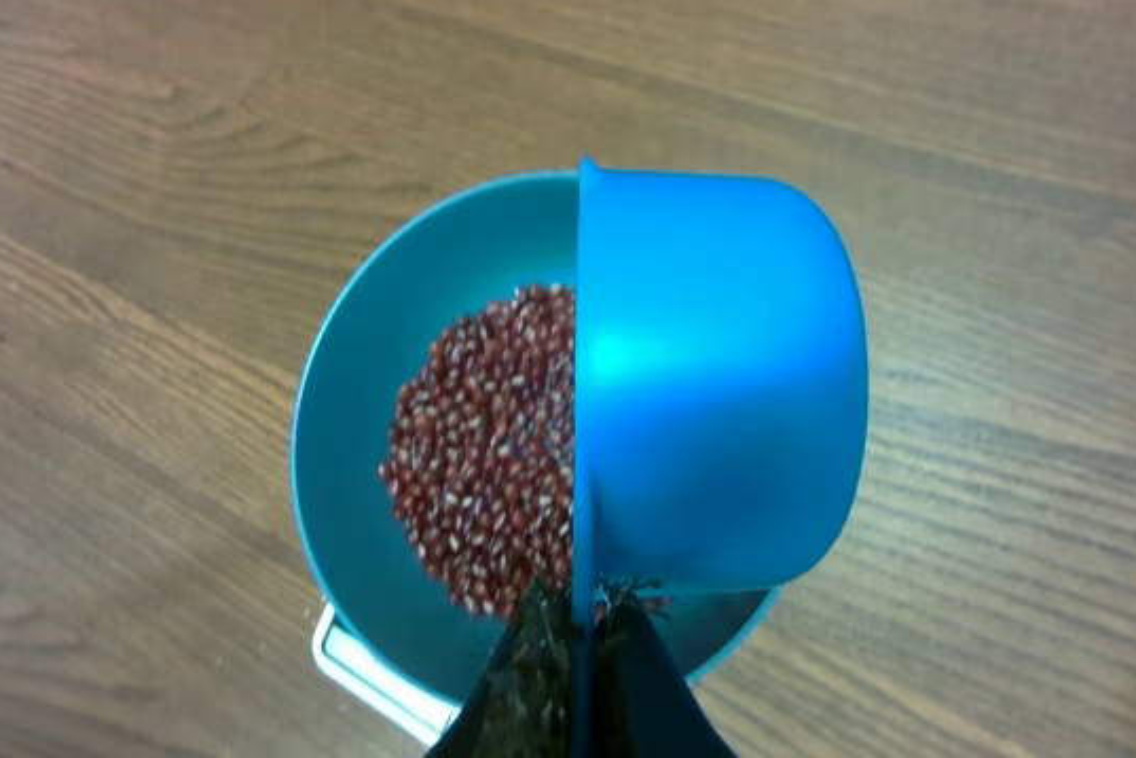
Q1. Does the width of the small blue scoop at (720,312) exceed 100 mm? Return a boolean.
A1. false

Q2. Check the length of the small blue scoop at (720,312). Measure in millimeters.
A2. 70 mm

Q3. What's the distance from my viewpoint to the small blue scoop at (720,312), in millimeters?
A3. 102 mm

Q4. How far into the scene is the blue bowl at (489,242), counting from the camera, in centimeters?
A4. 24.8 cm

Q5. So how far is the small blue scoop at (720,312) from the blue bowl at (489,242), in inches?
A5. 6.3 in

